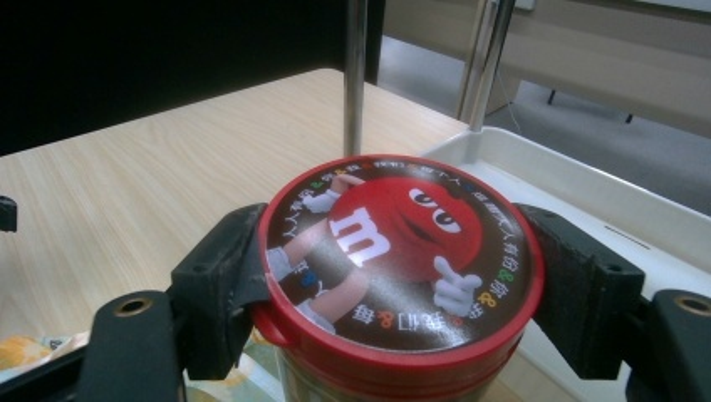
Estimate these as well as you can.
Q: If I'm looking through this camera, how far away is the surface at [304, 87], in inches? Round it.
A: about 24 in
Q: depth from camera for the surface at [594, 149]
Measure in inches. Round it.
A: about 70 in
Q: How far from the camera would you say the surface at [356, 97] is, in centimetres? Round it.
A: about 22 cm
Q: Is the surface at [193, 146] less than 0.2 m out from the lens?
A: no
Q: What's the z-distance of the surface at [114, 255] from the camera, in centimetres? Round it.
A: about 31 cm
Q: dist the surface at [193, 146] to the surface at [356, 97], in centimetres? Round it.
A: about 30 cm
